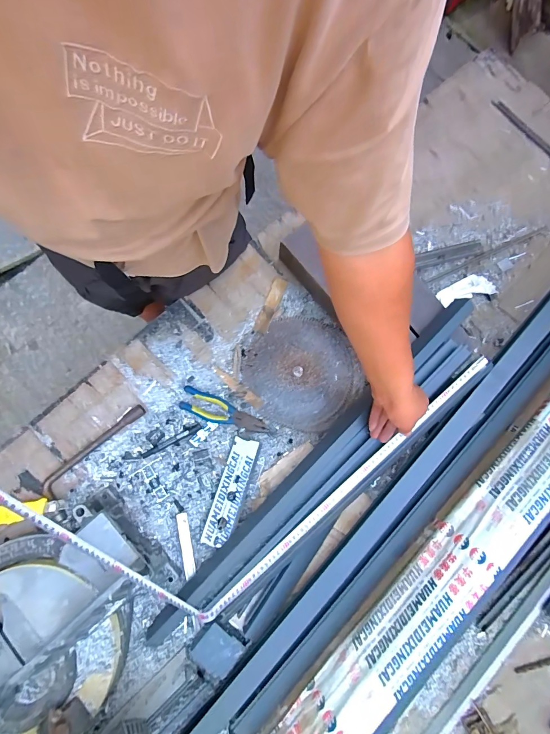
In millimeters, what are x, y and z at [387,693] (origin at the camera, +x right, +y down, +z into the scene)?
(177, 515, 542)

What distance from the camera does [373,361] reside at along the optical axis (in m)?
0.486

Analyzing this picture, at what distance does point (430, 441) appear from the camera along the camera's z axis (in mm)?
692

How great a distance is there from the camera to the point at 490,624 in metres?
0.658

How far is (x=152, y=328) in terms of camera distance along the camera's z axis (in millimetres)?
740

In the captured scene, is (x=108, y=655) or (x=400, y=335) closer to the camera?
(x=400, y=335)

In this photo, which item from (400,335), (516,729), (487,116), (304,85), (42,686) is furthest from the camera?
(487,116)

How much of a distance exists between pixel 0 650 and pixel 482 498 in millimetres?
871

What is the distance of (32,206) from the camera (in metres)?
0.306

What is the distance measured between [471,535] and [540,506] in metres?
0.124

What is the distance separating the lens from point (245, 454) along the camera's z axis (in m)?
0.705

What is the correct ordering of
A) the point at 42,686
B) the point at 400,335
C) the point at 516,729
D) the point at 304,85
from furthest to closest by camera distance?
the point at 516,729 > the point at 42,686 > the point at 400,335 > the point at 304,85

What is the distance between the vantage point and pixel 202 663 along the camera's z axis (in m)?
0.605

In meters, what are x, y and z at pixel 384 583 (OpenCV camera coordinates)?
(0.203, 0.400, 0.636)

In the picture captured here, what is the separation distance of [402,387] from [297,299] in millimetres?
357

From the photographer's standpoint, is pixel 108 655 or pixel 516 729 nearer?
pixel 108 655

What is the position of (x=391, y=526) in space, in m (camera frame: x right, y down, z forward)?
(0.230, 0.313, 0.676)

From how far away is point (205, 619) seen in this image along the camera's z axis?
0.614m

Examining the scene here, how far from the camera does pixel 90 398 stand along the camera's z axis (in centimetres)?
71.3

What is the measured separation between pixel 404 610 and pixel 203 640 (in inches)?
13.90

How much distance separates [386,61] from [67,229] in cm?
31.7

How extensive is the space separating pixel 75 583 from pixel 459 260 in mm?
1018
